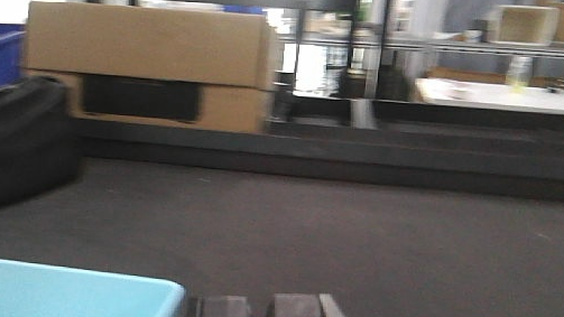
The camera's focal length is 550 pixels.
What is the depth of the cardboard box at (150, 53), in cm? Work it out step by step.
Real size ≈ 20.5 cm
Opposite edges: (145, 122), (154, 9)
Size in pixels = √((154 - 145)² + (122 - 9)²) = 113 px
Depth = focal length × real size / size in pixels = 550 × 20.5 / 113 = 99.8 cm
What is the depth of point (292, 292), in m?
0.632
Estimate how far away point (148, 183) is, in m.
0.959
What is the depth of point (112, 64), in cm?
100.7
